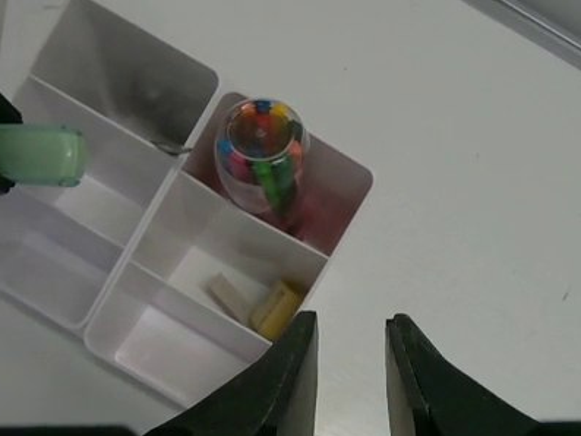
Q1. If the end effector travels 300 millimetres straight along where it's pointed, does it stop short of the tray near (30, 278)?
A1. No.

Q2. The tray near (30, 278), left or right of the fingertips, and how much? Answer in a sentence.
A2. In the left-right direction, the tray near (30, 278) is displaced from the claw by 21.1 centimetres left.

